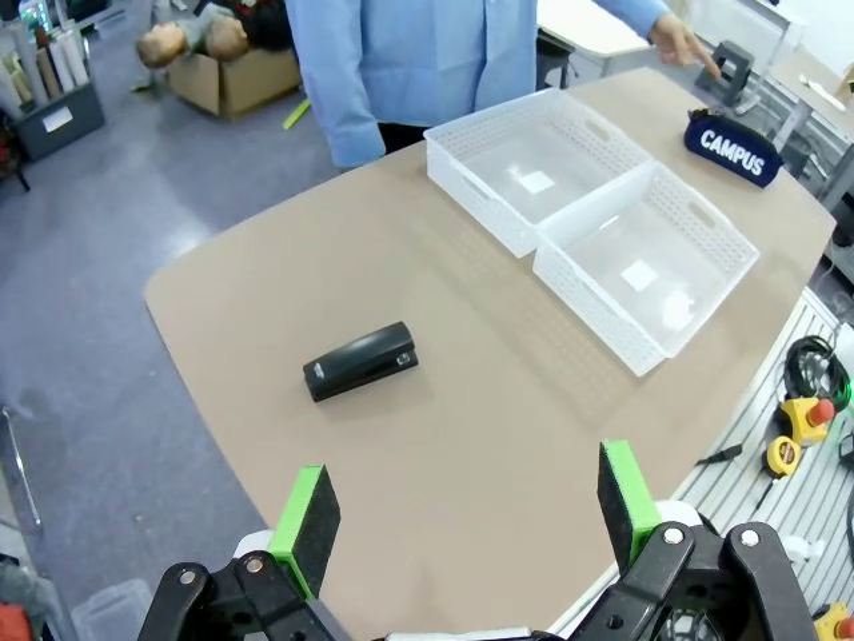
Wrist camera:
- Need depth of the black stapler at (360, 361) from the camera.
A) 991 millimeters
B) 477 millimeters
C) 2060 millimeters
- B
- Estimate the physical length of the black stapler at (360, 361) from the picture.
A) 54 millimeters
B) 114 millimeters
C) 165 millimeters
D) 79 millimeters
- B
